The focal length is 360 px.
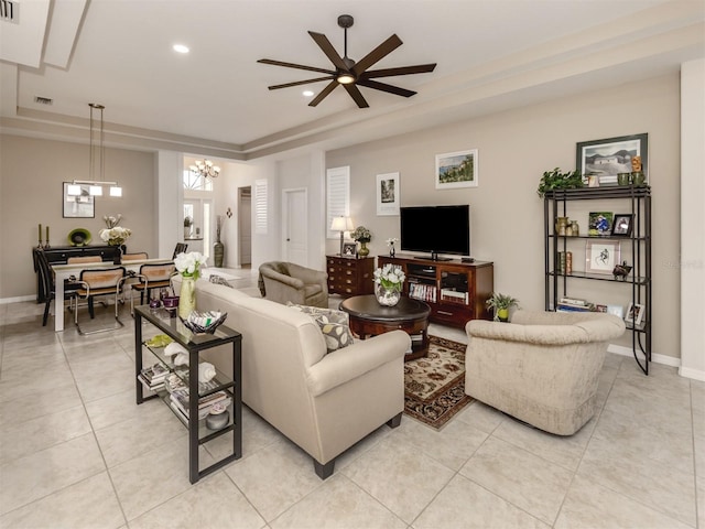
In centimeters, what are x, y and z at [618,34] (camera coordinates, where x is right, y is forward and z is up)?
(222, 301, 191)

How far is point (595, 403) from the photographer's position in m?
2.65

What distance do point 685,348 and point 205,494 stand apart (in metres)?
3.95

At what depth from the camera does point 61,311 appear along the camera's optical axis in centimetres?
453

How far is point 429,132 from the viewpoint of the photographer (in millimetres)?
5262

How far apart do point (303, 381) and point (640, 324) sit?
3.42 metres

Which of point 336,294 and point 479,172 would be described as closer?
point 479,172

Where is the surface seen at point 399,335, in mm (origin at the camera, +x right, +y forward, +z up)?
(295, 2277, -447)

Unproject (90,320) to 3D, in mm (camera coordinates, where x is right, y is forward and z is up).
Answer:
(-3640, 5035, -774)

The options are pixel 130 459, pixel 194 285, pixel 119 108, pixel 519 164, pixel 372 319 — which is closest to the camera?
pixel 130 459

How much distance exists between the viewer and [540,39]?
3336 mm

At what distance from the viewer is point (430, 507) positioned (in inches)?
68.2

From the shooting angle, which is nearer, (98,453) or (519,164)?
(98,453)

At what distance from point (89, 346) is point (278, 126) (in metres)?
4.39

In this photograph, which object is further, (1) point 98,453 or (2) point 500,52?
(2) point 500,52

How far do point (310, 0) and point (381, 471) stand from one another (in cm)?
334

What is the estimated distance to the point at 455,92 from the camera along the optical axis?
4.23 meters

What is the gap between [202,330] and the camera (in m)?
1.98

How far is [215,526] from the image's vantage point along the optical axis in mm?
1626

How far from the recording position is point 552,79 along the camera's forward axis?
3539 mm

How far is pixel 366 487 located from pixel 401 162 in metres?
4.73

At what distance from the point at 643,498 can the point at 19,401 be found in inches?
160

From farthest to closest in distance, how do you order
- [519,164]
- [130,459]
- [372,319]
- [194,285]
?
[519,164]
[372,319]
[194,285]
[130,459]
